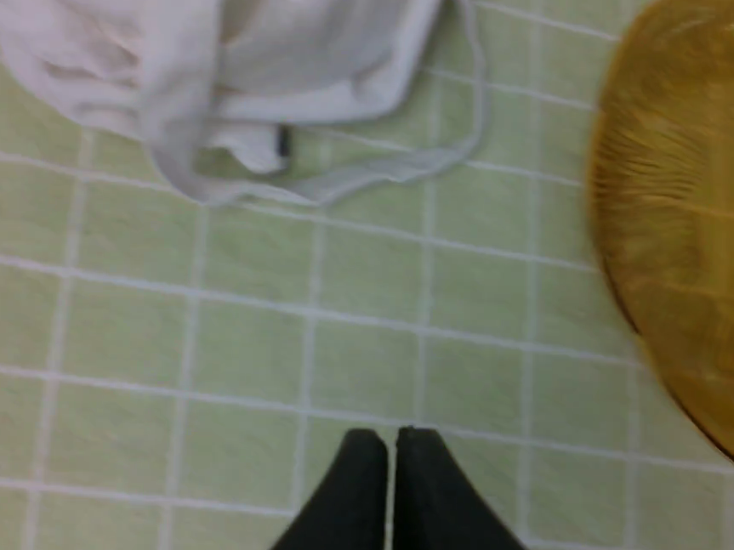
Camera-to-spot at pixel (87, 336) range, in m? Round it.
In camera coordinates, the spot at pixel (87, 336) has a depth of 0.29 metres.
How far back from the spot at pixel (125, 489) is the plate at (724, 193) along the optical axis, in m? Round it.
How much farther the plate at (724, 193) is than the spot at pixel (125, 489) from the camera: 0.08 metres.
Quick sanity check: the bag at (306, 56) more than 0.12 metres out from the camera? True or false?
true
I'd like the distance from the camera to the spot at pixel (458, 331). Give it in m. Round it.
The distance from the camera to the spot at pixel (458, 331) is 0.32 metres.
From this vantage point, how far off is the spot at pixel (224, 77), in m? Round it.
The distance between the lens and the spot at pixel (224, 77) is 0.27 metres.
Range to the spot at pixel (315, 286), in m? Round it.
The spot at pixel (315, 286) has a depth from the camera of 0.32 metres.
